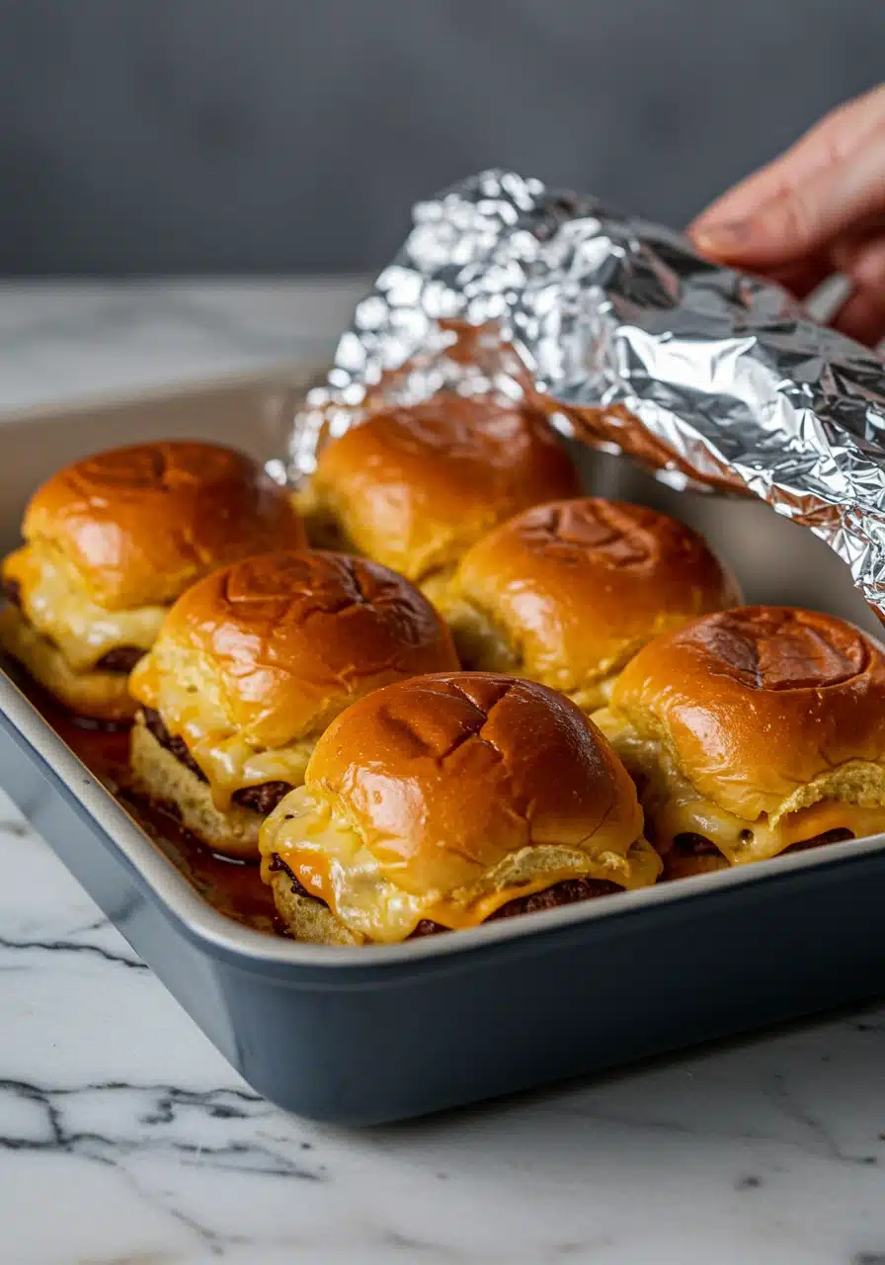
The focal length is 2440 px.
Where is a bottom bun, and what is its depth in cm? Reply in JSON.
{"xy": [334, 933], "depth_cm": 45.3}
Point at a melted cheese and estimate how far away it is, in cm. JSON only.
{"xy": [400, 908], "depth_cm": 44.0}
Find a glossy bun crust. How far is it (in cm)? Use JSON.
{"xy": [450, 809], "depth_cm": 44.2}
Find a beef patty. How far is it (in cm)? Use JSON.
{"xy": [506, 911], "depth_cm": 44.2}
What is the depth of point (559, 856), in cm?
44.9
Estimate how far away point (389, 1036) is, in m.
0.411
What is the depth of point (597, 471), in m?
0.678
